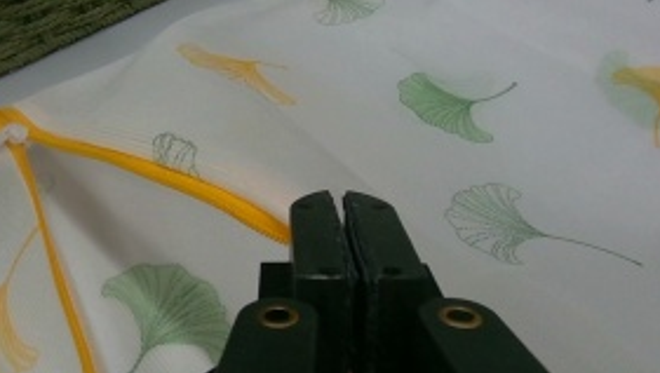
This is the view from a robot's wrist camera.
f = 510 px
Q: If I drew a straight line from pixel (630,52) to pixel (22,285), how long would it be in millimeters?
A: 302
Q: distance from pixel (189,221) to pixel (123,95) in millimeters?
A: 92
Q: Tell me how far into the scene pixel (189,221) sits, measured from the camera. Measure in millimeters.
A: 199
Q: If I'm looking through this camera, how far away is pixel (487,209) in millimeters?
A: 207
Q: depth of pixel (630,52)
Measure in millimeters.
A: 274
Q: camera to pixel (123,95) distance pls
Measure in millimeters.
A: 250
Q: How much farther off is pixel (236,26) than pixel (22,285) in millimeters?
A: 109
Q: Given 500 mm, is pixel (226,193) nearer the camera than that? Yes or no?
A: yes
